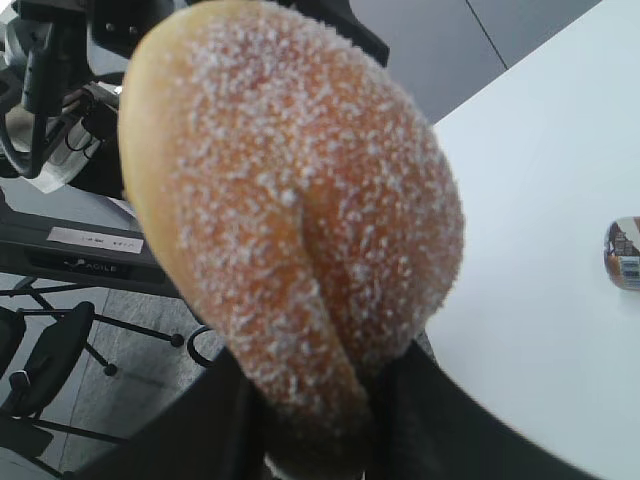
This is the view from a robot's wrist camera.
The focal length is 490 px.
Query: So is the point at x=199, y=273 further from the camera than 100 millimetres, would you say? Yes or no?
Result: No
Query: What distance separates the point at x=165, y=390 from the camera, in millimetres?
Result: 1941 millimetres
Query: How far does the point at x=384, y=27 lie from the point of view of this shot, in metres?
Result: 1.530 metres
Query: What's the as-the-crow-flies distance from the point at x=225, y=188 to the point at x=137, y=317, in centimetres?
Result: 261.8 centimetres
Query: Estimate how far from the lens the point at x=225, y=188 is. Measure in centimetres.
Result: 7.4 centimetres
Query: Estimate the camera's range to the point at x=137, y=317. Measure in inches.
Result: 97.6 inches
